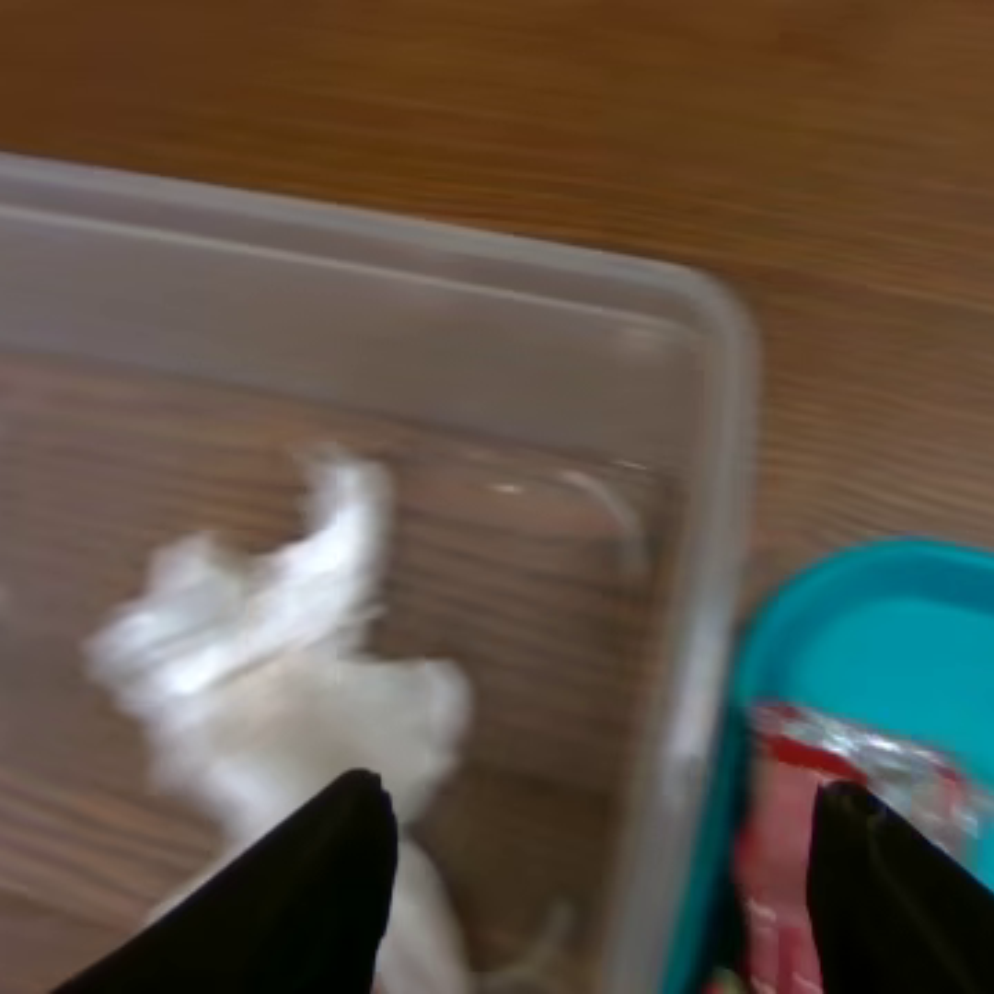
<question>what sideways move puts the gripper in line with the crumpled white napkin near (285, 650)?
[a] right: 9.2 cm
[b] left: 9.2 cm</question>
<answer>b</answer>
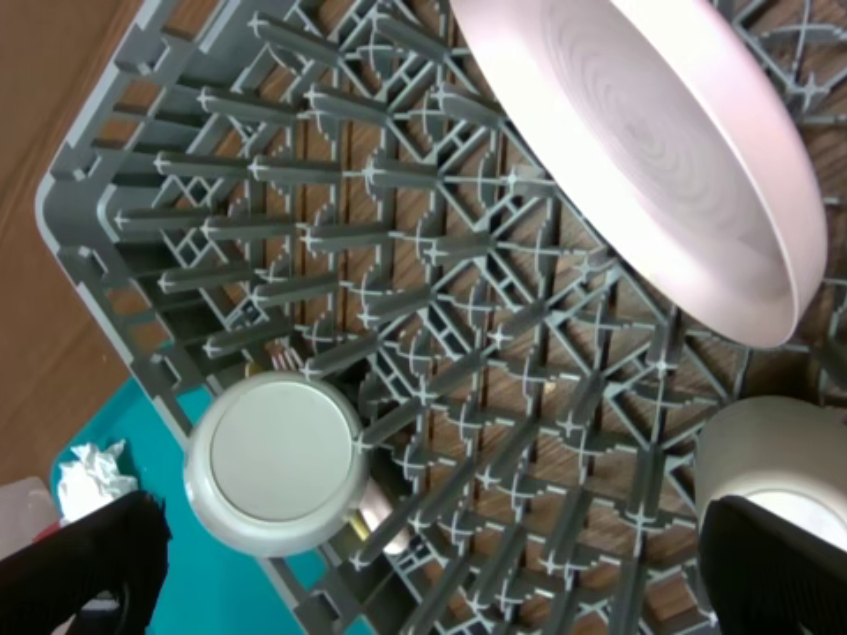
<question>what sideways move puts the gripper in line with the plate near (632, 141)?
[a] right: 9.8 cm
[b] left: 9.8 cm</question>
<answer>a</answer>
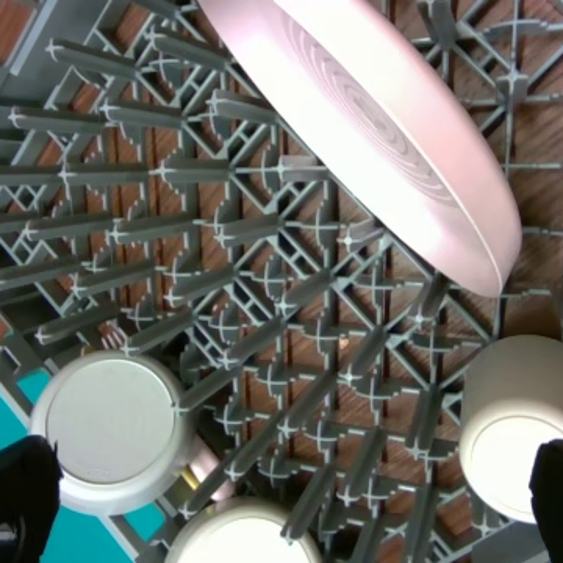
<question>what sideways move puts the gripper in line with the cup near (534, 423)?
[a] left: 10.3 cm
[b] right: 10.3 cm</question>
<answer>b</answer>
